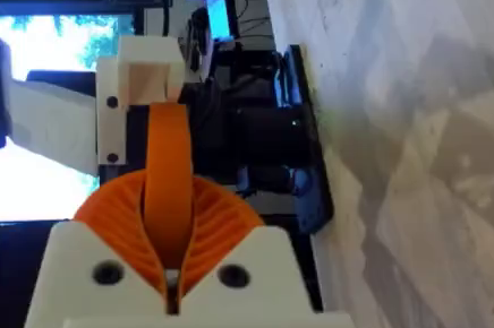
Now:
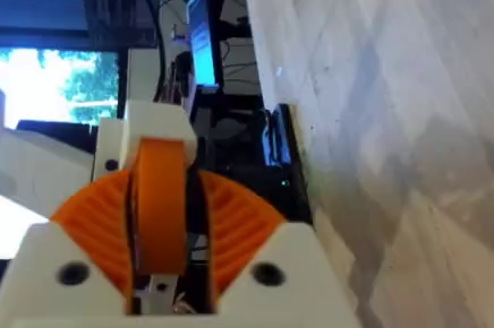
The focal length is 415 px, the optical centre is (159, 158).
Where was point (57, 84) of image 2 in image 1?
[75, 51]
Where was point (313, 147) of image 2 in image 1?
[322, 85]
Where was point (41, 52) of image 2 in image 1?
[58, 20]
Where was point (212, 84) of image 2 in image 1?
[227, 37]
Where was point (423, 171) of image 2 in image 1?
[425, 92]
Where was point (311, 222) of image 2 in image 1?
[321, 159]
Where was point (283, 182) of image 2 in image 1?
[294, 122]
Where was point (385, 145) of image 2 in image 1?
[391, 72]
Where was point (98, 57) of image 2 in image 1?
[115, 21]
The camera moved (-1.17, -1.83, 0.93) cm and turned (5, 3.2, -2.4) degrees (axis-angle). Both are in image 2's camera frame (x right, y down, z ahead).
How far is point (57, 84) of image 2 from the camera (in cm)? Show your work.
In image 1: (75, 51)
Lens distortion: small
Corrected for the turn = (75, 51) rotated by (-5, -3.2, 2.4) degrees = (56, 84)
Disparity in x = 56 - 57 = -1 px, too small to triangulate
Estimated depth ≈ 297.2 cm
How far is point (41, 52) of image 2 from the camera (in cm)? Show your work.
In image 1: (58, 20)
Lens distortion: small
Corrected for the turn = (58, 20) rotated by (-5, -3.2, 2.4) degrees = (41, 53)
Disparity in y = 53 - 52 = 1 px, too small to triangulate
Estimated depth ≈ 301.4 cm
